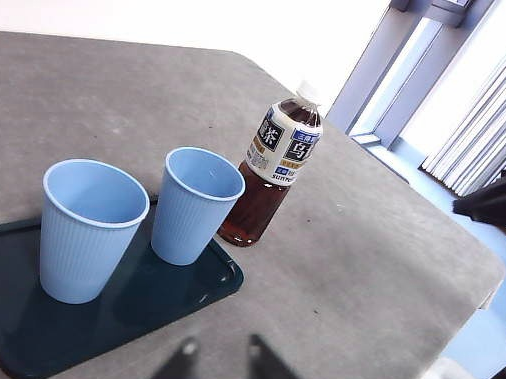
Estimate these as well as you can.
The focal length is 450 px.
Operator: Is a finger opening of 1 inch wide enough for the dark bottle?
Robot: no
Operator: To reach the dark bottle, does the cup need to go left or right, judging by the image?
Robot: right
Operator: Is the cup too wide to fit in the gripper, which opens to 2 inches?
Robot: yes
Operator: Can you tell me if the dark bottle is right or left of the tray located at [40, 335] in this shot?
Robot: right
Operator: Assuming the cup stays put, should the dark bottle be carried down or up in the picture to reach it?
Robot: down
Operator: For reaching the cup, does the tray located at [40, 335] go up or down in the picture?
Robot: up
